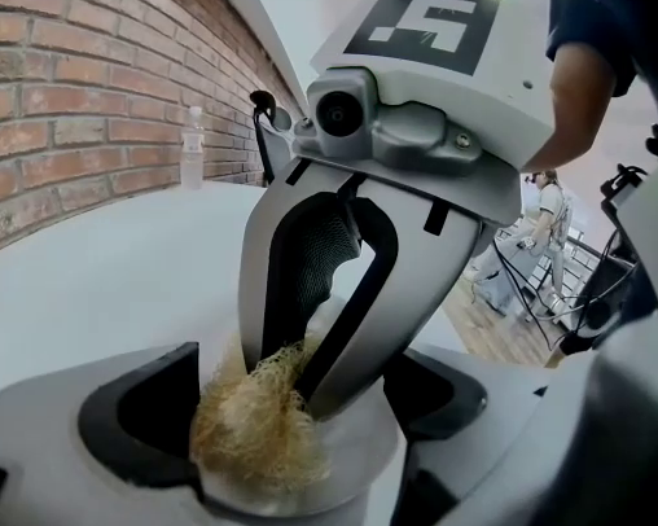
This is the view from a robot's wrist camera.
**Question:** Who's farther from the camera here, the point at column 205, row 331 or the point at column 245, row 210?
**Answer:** the point at column 245, row 210

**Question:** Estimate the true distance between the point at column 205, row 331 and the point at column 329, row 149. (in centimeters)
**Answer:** approx. 14.8 centimeters

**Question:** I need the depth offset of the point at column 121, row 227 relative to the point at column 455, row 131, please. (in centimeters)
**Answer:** approx. 12.5 centimeters

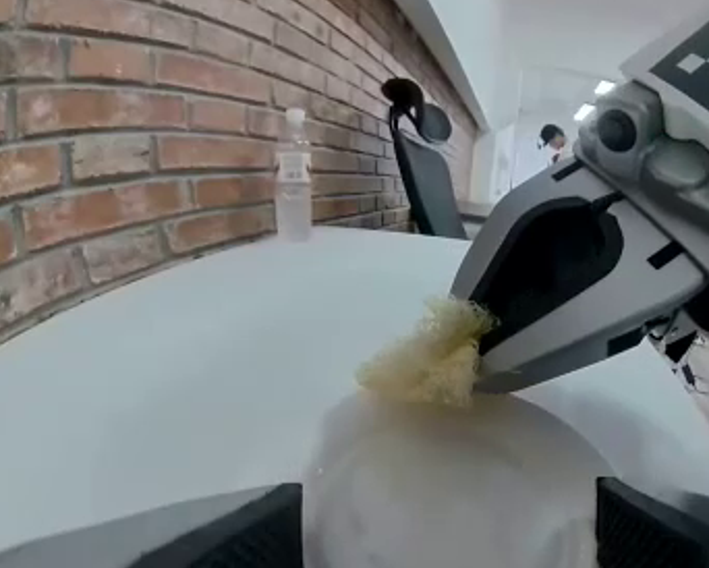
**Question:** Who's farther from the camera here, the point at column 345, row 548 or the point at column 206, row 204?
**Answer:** the point at column 206, row 204

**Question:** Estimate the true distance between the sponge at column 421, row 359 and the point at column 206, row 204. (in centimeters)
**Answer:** approx. 49.3 centimeters

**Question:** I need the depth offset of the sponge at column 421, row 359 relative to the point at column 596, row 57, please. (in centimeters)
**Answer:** approx. -190.3 centimeters

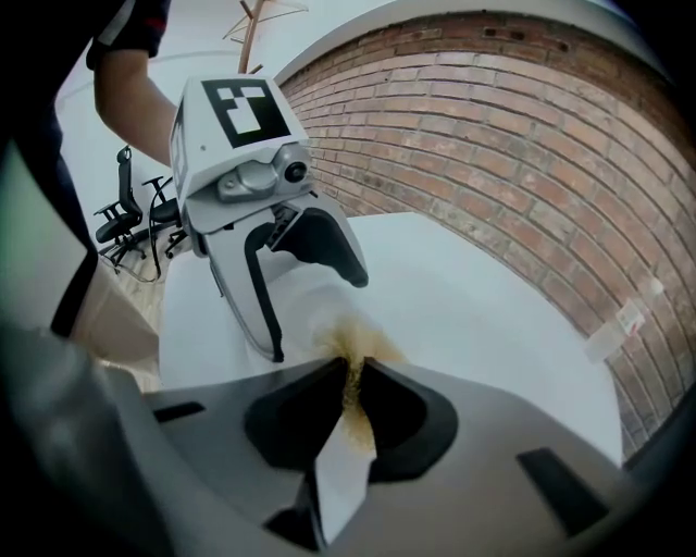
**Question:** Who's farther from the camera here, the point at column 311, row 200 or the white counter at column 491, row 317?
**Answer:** the white counter at column 491, row 317

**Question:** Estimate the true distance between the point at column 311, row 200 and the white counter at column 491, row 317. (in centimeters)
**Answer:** approx. 27.9 centimeters

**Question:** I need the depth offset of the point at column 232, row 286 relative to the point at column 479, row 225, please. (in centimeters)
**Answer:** approx. -28.0 centimeters

